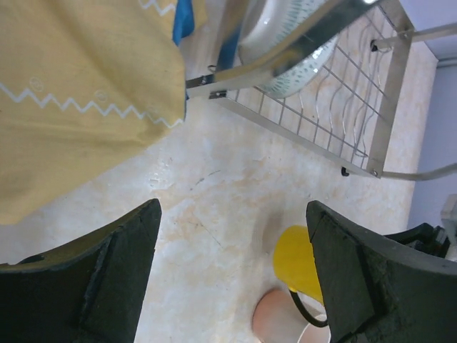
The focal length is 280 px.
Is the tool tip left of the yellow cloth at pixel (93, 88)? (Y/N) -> N
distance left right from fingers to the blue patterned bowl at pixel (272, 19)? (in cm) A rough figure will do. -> 3 cm right
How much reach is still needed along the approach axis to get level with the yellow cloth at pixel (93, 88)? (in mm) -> 133 mm
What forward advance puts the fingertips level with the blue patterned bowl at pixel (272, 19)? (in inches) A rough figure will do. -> 7 in
